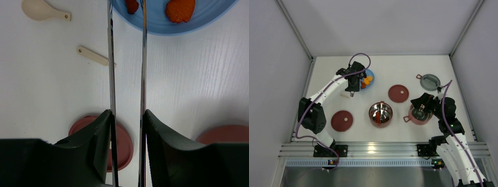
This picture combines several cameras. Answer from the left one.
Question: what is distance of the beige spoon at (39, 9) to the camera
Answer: 239 millimetres.

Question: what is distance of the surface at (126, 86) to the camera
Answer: 276 millimetres.

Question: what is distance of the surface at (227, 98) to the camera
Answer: 254 millimetres.

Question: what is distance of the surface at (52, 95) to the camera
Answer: 310 millimetres.

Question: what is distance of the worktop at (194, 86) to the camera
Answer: 256 millimetres.

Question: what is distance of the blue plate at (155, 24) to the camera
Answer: 218 millimetres.

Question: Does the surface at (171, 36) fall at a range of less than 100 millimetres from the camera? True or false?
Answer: False

